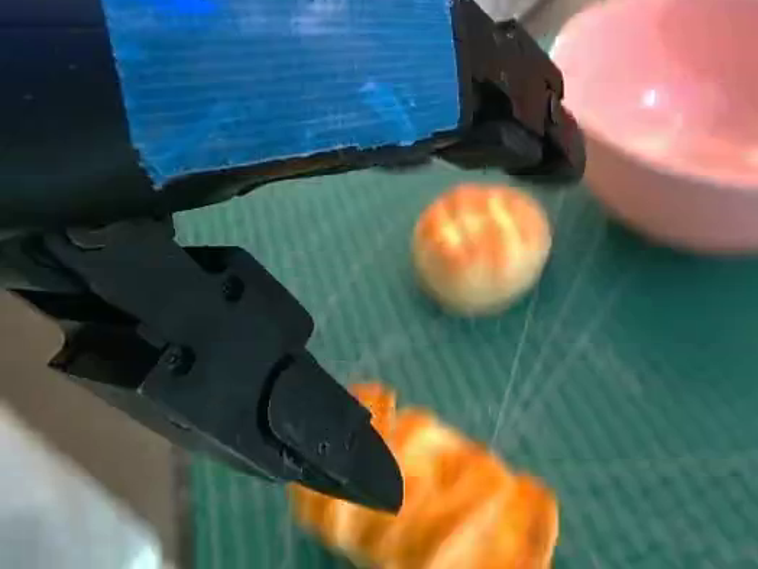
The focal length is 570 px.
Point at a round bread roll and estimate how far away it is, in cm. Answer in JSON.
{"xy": [480, 249], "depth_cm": 29.6}
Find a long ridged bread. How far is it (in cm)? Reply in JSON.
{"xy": [434, 497], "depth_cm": 20.4}
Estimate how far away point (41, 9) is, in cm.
4.7
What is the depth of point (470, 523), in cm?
19.6
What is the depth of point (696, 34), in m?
0.384
